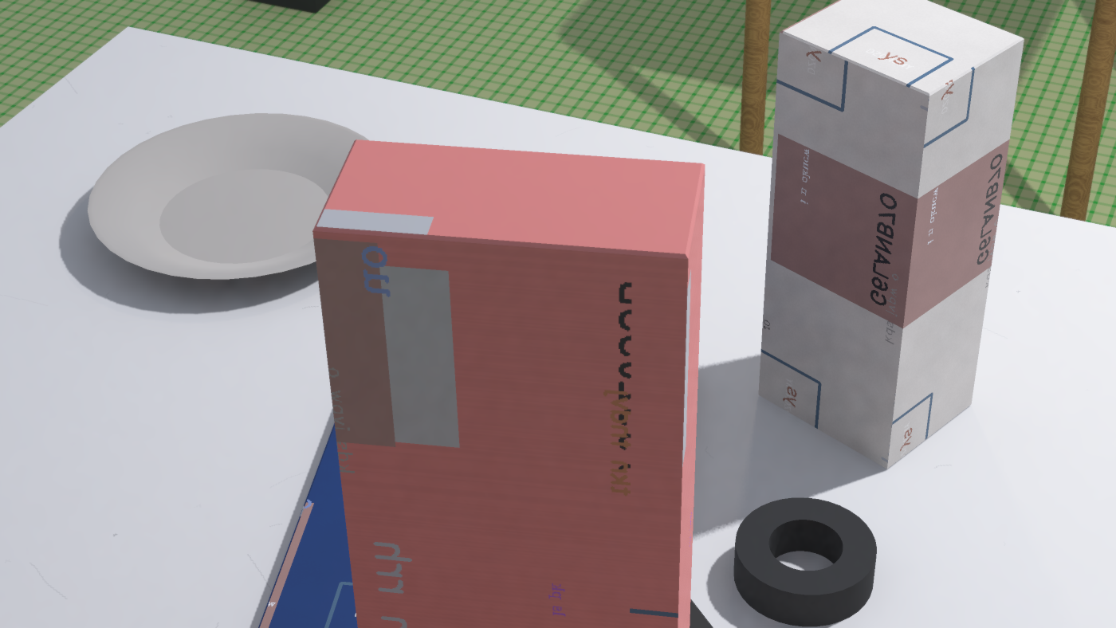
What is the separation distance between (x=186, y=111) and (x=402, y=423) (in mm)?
736

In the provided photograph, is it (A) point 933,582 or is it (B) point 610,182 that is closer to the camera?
(B) point 610,182

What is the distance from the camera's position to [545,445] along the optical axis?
471 millimetres

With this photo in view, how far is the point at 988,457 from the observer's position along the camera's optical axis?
0.898 metres

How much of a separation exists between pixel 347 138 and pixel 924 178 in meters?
0.415

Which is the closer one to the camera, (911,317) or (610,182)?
(610,182)

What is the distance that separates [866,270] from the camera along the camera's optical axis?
842 mm

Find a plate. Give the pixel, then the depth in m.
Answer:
[222, 195], 1.084 m

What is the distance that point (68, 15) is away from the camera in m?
2.623

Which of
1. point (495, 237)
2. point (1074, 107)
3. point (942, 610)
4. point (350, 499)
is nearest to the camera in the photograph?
point (495, 237)

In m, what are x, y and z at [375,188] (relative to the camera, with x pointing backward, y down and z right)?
(-0.456, -0.030, -0.044)

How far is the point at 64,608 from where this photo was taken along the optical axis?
2.717 feet

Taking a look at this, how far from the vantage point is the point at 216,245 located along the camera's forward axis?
1.044m

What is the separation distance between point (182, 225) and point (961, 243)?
443 mm

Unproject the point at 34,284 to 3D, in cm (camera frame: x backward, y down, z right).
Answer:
(-102.4, -1.6, -28.1)

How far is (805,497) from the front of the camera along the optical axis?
0.849 meters

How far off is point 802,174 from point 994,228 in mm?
95

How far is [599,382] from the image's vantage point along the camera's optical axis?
45.6 centimetres
